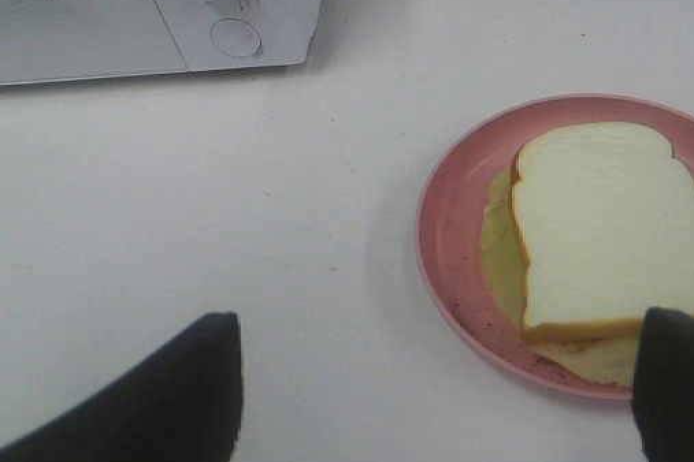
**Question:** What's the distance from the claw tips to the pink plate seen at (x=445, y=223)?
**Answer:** ~30.8 cm

